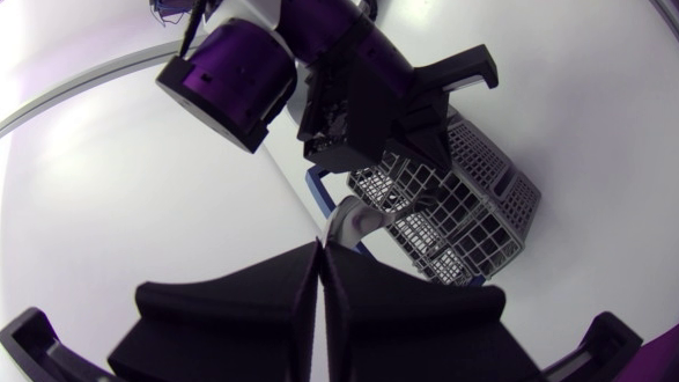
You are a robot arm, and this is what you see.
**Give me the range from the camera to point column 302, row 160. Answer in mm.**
706

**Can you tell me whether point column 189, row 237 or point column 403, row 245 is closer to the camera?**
point column 403, row 245

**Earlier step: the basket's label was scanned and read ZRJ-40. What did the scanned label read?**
ZRJ-40

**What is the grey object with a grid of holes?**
It is a plastic basket with open compartments, like one for cutlery.

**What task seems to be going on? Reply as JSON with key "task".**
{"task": "moving a utensil into or out of a basket"}

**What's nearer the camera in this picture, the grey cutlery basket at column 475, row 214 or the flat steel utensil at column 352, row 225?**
flat steel utensil

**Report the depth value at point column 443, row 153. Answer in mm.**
205

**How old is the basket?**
Can't tell from the photo.

